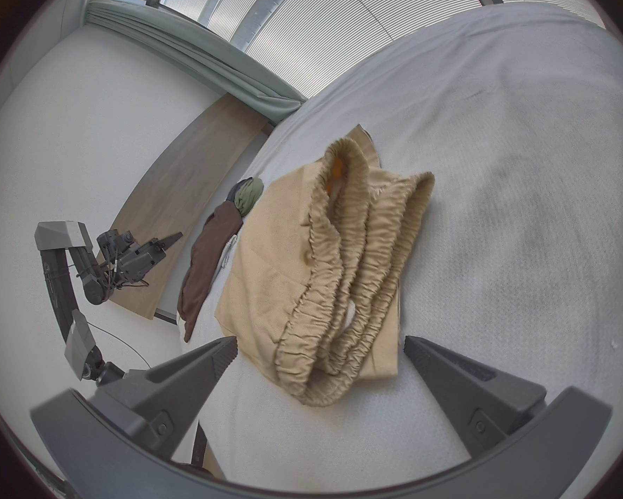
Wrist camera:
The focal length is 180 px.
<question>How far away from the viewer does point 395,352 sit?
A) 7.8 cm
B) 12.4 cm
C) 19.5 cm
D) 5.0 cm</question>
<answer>A</answer>
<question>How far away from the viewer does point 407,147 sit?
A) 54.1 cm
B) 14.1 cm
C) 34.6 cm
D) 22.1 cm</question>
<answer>B</answer>
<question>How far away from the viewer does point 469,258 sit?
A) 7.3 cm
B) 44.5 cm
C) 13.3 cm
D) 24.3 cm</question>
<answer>A</answer>
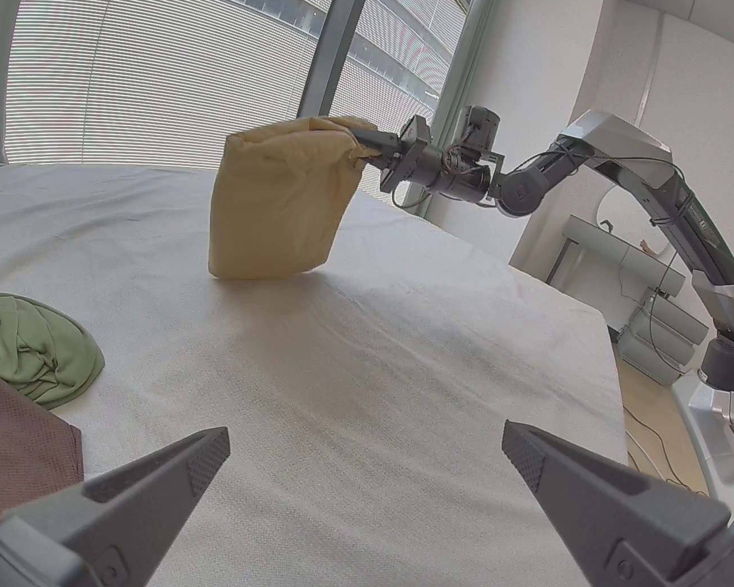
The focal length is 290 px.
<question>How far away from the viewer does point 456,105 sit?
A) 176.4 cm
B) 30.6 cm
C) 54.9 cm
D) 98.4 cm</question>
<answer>A</answer>
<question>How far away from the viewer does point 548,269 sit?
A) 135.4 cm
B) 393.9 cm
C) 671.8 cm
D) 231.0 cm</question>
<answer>D</answer>
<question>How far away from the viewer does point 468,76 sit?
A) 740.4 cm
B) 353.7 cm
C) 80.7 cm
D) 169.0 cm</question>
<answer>D</answer>
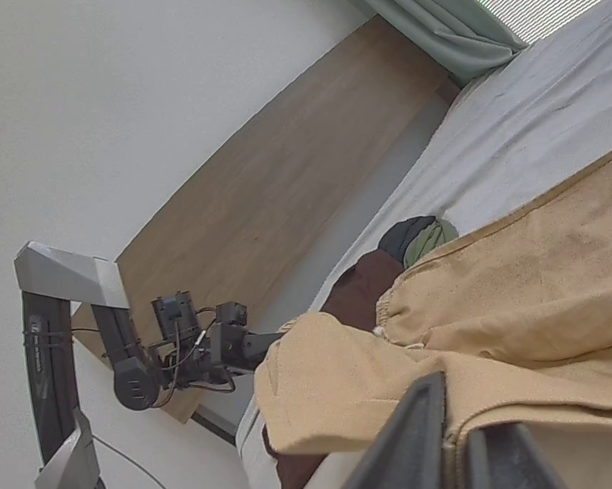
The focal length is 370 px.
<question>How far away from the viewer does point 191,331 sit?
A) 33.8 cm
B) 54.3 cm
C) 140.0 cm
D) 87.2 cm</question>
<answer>B</answer>
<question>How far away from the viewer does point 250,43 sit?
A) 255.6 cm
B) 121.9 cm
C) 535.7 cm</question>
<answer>B</answer>
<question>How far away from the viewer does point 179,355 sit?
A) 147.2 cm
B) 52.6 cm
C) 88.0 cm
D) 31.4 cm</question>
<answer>B</answer>
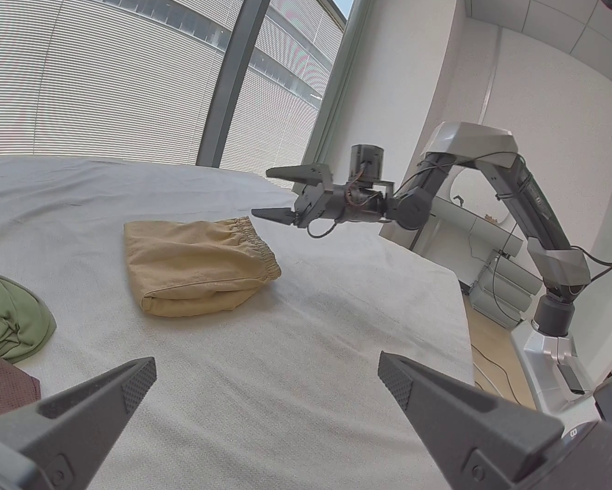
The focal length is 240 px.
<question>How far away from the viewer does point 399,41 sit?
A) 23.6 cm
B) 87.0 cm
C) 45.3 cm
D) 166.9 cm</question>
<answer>D</answer>
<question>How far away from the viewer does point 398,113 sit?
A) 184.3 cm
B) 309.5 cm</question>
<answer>A</answer>
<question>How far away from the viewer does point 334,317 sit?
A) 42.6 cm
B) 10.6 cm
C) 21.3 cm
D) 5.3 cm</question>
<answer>A</answer>
